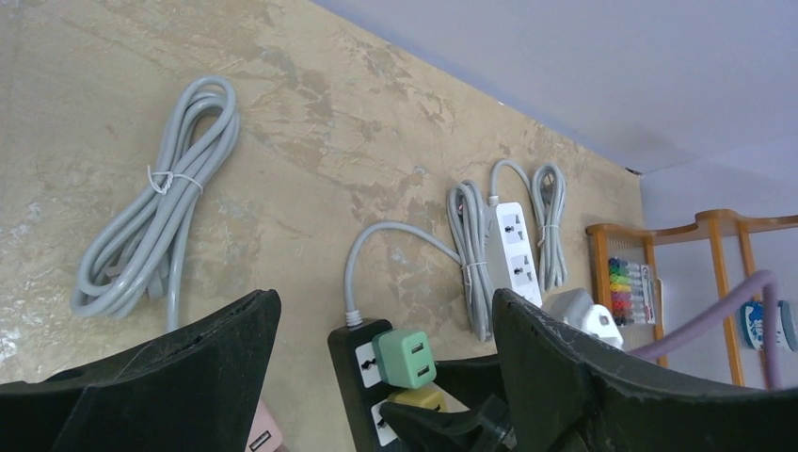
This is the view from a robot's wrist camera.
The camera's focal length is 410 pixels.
**Question:** What's the remaining forward stroke to the green plug near (406, 358)?
**Answer:** 51 mm forward.

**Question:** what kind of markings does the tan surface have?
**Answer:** blotchy, worn-looking patches

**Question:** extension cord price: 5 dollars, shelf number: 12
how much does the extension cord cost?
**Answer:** the extension cord costs 5 dollars.

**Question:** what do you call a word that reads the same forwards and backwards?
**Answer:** it's called a palindrome.

**Question:** side-to-side offset of the green plug near (406, 358) from fingertips
**Answer:** 9 mm to the right to line up with the green plug near (406, 358).

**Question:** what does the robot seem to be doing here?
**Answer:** it looks like it's plugging in or pulling out a plug on a power strip.

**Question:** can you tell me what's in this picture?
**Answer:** a black gripper is over a worn tan surface with power strips, bundled grey cords, and colourful cube-shaped plugs, with a wooden rack off to the right.

